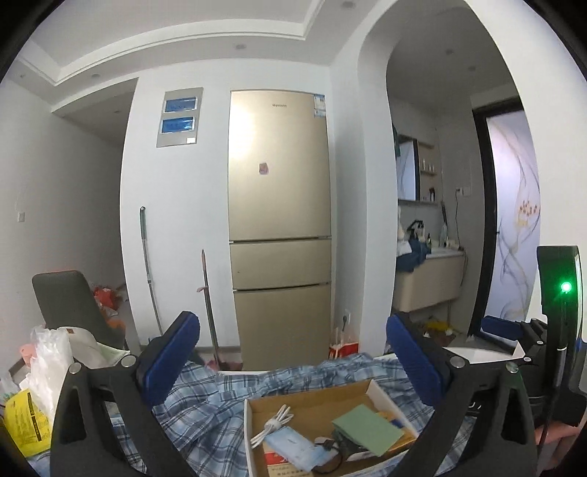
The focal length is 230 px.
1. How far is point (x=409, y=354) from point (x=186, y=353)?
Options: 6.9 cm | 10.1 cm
10.1 cm
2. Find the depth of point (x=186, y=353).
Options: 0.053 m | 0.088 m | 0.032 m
0.088 m
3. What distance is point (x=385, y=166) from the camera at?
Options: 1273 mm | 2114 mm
1273 mm
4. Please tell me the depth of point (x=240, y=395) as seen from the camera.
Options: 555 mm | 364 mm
364 mm
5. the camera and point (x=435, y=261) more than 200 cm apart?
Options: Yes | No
No
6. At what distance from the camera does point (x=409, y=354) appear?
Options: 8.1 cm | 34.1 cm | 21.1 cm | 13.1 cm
8.1 cm
